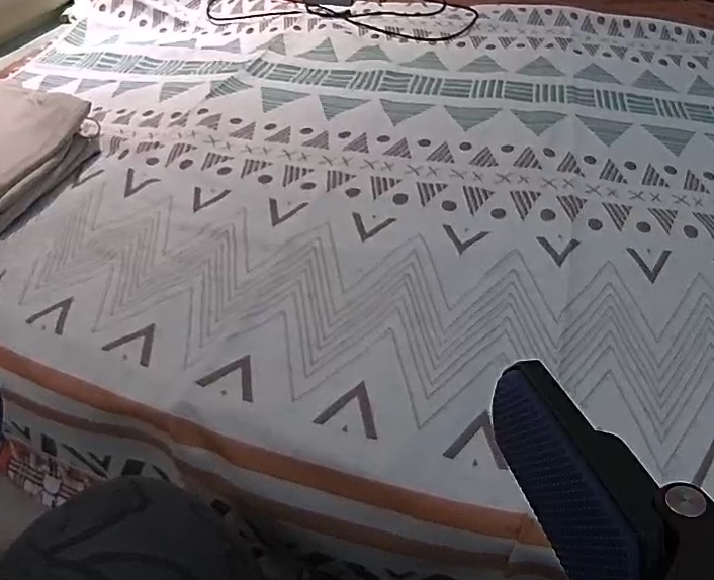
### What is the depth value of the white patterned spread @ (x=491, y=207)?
About 51.8 centimetres.

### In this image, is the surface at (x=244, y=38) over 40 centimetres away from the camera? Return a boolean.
True

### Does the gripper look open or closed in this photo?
Only one finger of the gripper is clearly in view, so it isn't possible to tell whether it is open or closed.

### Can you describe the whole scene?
A white cloth with geometric patterns of zigzags, triangles, dots and stripes is spread over a flat surface. A folded beige fabric item lies at the left, and a thin black cord lies near the top. A dark gripper finger reaches in from the lower right, and a dark rounded shape is at the lower left.

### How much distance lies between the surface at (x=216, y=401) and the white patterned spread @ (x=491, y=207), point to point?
Roughly 27.9 centimetres.

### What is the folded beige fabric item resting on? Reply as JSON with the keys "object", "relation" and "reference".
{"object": "folded beige fabric item", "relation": "on", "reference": "white patterned cloth"}

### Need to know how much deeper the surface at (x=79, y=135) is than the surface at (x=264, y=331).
Roughly 20.4 centimetres farther from the camera.

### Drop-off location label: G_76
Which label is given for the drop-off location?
The drop-off location label is G_76.

